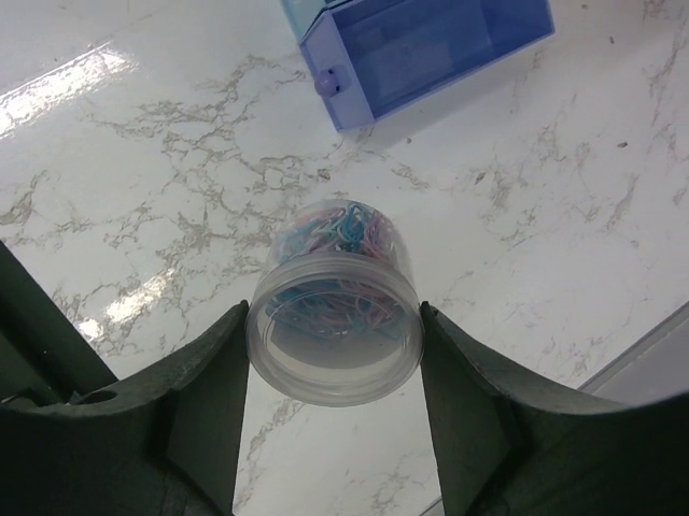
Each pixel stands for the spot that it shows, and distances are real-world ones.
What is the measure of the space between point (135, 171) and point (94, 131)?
0.038 m

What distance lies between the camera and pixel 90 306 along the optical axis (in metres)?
0.319

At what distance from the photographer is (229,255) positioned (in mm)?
342

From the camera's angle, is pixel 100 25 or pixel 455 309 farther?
pixel 455 309

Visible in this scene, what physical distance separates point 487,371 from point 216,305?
291mm

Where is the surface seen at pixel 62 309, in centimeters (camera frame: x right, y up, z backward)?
(-21.0, -3.8, -31.4)

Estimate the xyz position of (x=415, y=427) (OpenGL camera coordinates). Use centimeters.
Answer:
(7.3, -17.0, -42.3)

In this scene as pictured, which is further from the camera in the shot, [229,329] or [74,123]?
[74,123]

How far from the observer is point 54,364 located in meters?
0.327

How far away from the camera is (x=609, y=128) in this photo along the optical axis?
430 mm

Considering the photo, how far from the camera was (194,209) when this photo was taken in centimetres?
32.8

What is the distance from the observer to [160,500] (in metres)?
0.071

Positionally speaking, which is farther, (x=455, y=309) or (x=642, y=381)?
(x=642, y=381)

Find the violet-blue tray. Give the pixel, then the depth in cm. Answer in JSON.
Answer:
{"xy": [431, 43], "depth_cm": 35.5}

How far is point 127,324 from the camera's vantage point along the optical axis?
32.9 centimetres

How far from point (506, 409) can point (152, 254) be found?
0.313 metres

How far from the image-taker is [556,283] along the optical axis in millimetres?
443

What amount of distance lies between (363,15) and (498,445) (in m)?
0.344
